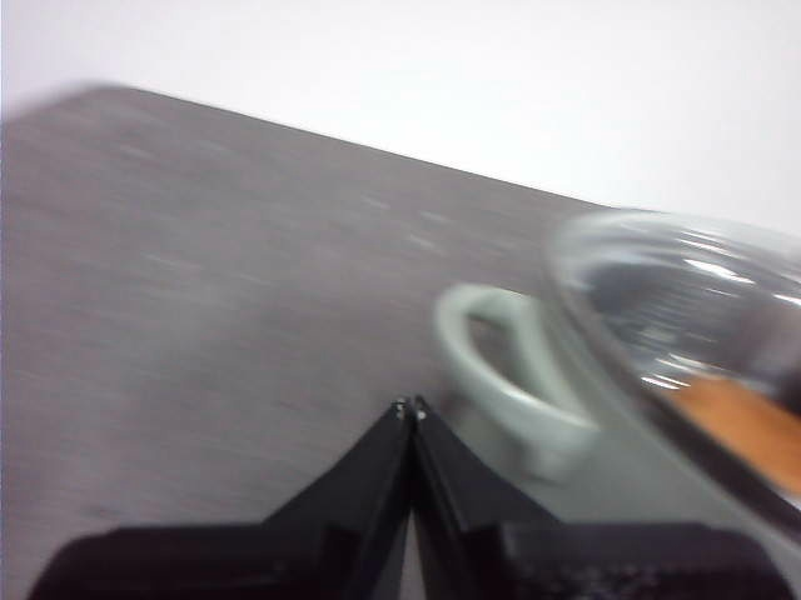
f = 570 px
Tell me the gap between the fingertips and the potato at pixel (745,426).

Around 230 millimeters, I'd say.

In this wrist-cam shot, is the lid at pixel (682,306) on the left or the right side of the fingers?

From what I can see, right.

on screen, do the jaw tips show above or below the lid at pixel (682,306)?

In the photo, the jaw tips are below the lid at pixel (682,306).

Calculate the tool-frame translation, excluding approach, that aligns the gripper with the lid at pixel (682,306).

You'd move 137 millimeters to the right and 32 millimeters down.

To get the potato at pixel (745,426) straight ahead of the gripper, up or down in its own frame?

The gripper should go down.

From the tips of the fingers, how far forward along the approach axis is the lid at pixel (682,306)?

About 153 millimeters along the axis.

